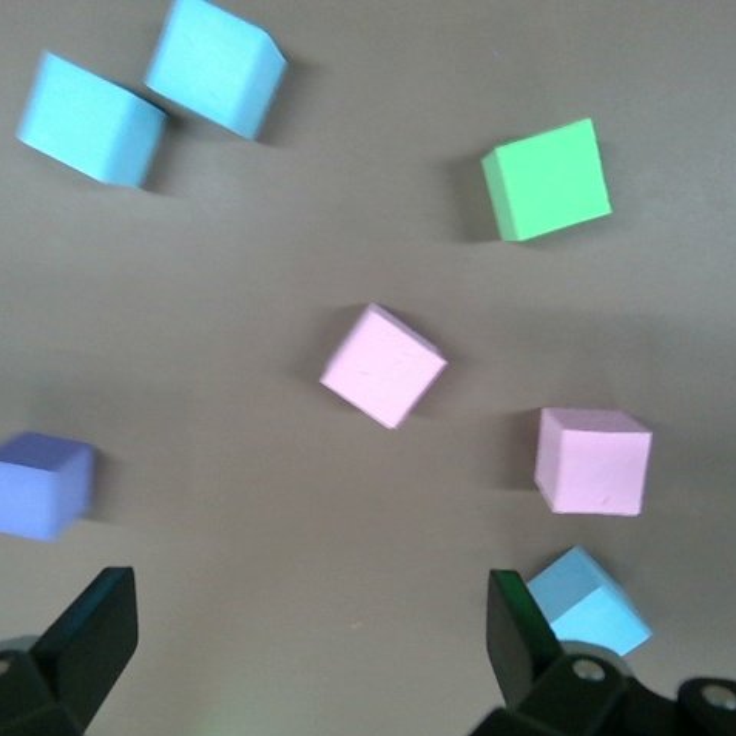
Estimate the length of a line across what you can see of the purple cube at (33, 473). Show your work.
Real size: about 8.3 cm
Endpoints: (21, 535), (41, 434)
Size in pixels = sqrt((41 - 21)^2 + (535 - 434)^2) = 103 px
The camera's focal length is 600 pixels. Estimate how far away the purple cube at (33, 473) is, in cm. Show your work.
Depth = focal length * real size / size in pixels = 600 * 8.3 / 103 = 48.3 cm
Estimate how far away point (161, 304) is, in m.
0.470
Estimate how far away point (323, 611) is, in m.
0.524
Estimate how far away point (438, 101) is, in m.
0.423
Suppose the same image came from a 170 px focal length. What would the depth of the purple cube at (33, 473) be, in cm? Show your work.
Depth = focal length * real size / size in pixels = 170 * 8.3 / 103 = 13.7 cm
